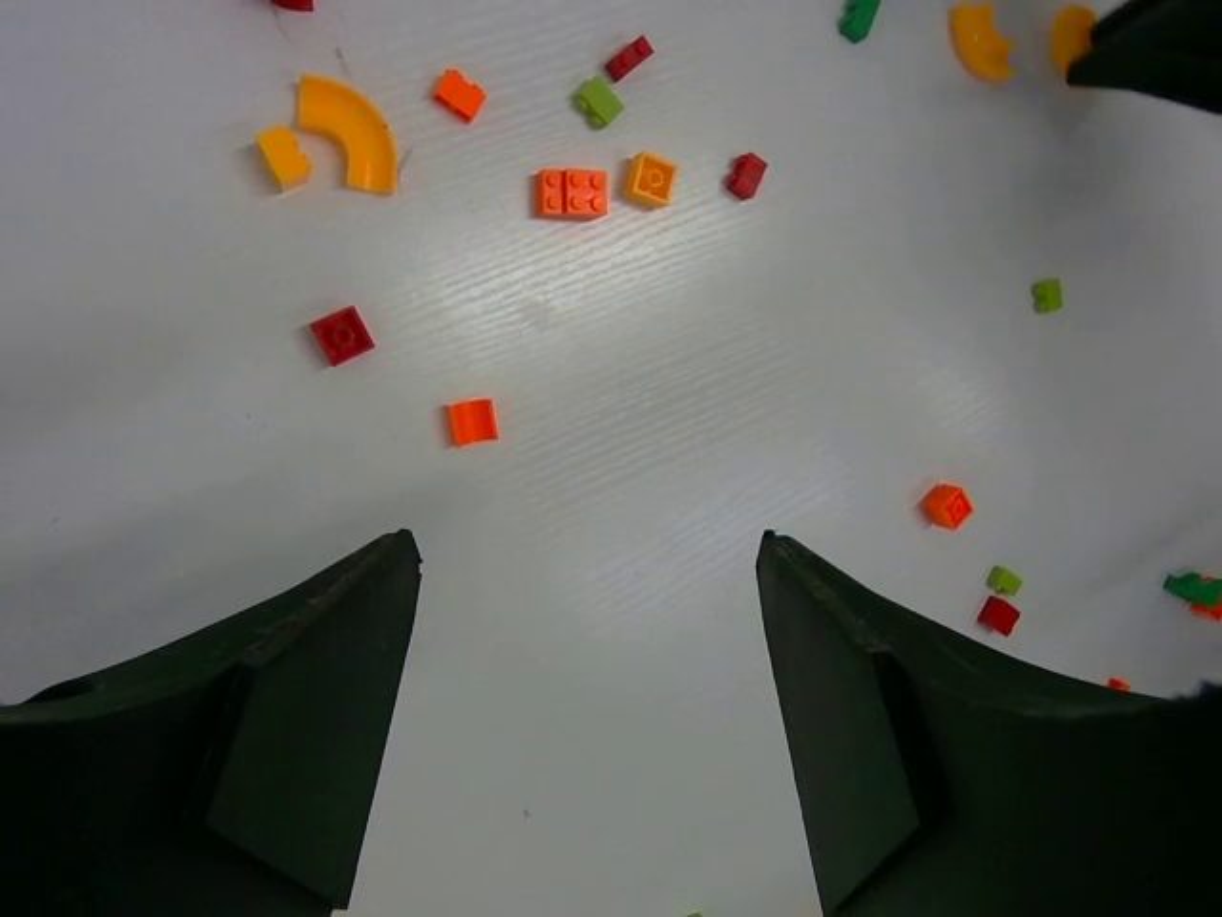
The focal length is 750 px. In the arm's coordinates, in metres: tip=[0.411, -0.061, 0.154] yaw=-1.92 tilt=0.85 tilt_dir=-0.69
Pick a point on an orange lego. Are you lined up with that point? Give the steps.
Orange lego: at (455, 94)
Spot straight below the gripper: (462, 480)
Gap right in the picture ≈ -0.002 m
Gap up in the picture ≈ 0.138 m
Picture right, in the arm's axes = (cos(yaw), sin(yaw)) = (cos(-1.92), sin(-1.92)) = (-0.342, -0.940)
Picture up, in the arm's axes = (-sin(yaw), cos(yaw)) = (0.940, -0.342)
Move = gap right * picture right + gap up * picture up = -0.002 * (-0.342, -0.940) + 0.138 * (0.940, -0.342) = (0.130, -0.045) m
Goal = tip + move = (0.411, -0.061) + (0.130, -0.045) = (0.541, -0.106) m
Distance to move = sqrt(0.130^2 + (-0.045)^2) = 0.138 m
Lined up (within 0.02 m)? 0.138 >= 0.02, so no
